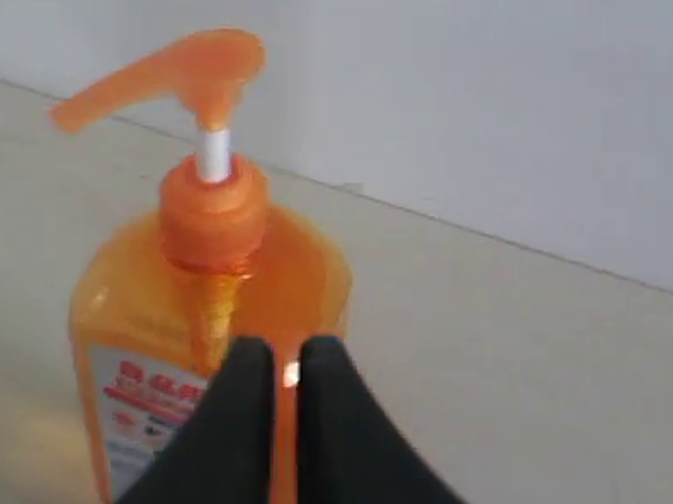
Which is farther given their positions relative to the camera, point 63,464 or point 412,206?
point 412,206

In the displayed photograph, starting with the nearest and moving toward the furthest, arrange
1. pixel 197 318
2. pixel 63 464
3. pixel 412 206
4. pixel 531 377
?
1. pixel 197 318
2. pixel 63 464
3. pixel 531 377
4. pixel 412 206

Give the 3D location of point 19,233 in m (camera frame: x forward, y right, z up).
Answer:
(0.571, -0.218, 0.013)

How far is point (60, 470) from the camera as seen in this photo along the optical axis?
451mm

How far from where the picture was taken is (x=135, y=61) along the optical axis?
1.949 feet

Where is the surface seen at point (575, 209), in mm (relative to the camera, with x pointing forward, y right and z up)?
(563, 158, 29)

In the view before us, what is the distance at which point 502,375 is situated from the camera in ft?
1.695

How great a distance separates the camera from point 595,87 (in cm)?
49.8

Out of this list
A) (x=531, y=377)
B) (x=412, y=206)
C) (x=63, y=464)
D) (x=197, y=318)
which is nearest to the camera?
(x=197, y=318)

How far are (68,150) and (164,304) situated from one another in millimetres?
401

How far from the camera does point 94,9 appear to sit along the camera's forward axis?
599 millimetres

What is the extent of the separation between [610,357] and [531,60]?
0.189m

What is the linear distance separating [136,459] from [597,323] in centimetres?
32.7

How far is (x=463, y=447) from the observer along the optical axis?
0.480 m

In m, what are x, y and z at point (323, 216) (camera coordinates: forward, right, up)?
(0.605, -0.009, 0.026)

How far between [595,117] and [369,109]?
14.6 cm

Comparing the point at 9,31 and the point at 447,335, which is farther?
the point at 9,31

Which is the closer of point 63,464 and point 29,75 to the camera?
point 63,464

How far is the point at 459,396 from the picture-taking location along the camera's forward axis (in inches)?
19.81

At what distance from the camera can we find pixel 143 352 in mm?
283

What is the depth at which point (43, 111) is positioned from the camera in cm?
67.1

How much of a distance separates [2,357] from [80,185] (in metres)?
0.157

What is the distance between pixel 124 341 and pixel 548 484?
274mm
